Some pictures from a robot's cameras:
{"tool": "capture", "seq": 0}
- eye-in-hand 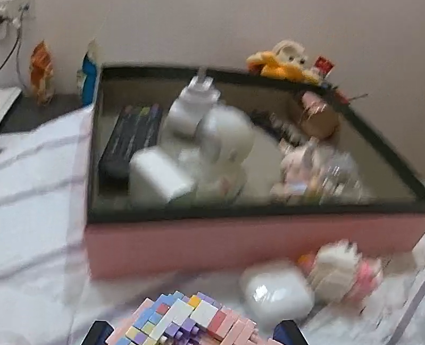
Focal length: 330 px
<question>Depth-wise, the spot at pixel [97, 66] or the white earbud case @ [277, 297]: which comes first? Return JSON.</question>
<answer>{"value": "white earbud case @ [277, 297]"}</answer>
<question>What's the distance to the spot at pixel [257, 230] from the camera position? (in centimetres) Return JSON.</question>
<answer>{"value_cm": 19.1}</answer>
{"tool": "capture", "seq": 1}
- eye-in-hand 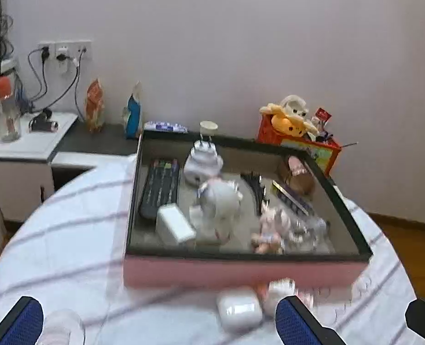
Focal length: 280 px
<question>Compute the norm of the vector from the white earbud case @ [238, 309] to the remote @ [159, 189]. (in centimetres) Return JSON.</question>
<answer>{"value_cm": 18.3}</answer>
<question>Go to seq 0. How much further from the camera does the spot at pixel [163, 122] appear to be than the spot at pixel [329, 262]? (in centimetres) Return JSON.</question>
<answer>{"value_cm": 15.7}</answer>
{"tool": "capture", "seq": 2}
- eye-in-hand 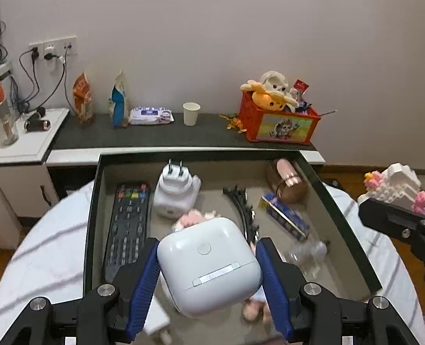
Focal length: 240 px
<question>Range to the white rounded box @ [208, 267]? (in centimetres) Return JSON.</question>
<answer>{"value_cm": 9.5}</answer>
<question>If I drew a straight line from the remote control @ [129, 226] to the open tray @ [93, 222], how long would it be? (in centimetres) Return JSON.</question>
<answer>{"value_cm": 4.4}</answer>
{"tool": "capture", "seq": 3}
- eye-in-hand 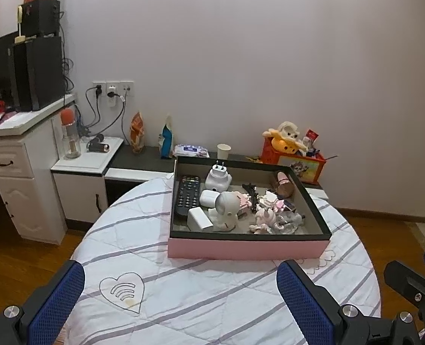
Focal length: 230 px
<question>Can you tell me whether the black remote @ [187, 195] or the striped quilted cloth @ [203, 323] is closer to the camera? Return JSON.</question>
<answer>{"value": "striped quilted cloth"}</answer>
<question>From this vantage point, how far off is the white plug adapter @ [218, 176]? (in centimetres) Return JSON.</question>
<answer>{"value_cm": 48.7}</answer>
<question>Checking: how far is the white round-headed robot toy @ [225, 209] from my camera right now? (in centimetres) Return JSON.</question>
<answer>{"value_cm": 38.2}</answer>
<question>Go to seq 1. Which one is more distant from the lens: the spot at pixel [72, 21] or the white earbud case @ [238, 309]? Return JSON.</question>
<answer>{"value": "spot at pixel [72, 21]"}</answer>
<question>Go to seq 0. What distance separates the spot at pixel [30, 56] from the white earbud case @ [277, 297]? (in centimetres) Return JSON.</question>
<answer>{"value_cm": 117.4}</answer>
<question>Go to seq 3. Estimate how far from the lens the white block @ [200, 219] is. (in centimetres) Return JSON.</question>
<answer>{"value_cm": 37.4}</answer>
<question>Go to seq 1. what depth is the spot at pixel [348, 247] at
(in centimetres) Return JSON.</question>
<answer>{"value_cm": 33.2}</answer>
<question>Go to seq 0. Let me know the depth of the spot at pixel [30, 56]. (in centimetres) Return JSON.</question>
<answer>{"value_cm": 99.6}</answer>
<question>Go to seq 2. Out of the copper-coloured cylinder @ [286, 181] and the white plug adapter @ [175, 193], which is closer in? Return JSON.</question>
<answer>{"value": "white plug adapter"}</answer>
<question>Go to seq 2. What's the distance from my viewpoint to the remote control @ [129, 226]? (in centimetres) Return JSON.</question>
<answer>{"value_cm": 24.7}</answer>
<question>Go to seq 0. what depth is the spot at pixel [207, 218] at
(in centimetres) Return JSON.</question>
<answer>{"value_cm": 17.7}</answer>
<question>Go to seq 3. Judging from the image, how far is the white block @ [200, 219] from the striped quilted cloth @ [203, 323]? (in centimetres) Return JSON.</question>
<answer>{"value_cm": 16.9}</answer>
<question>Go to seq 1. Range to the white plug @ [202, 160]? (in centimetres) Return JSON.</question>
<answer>{"value_cm": 39.1}</answer>
